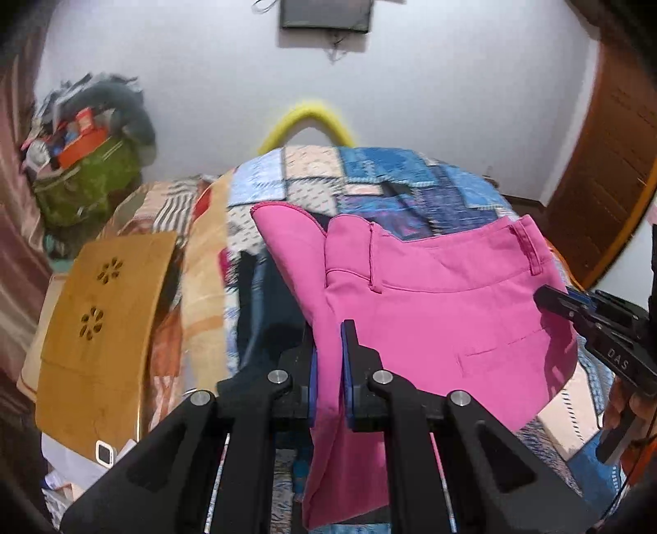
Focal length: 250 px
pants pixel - x=431, y=312
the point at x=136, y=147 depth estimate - 38in.
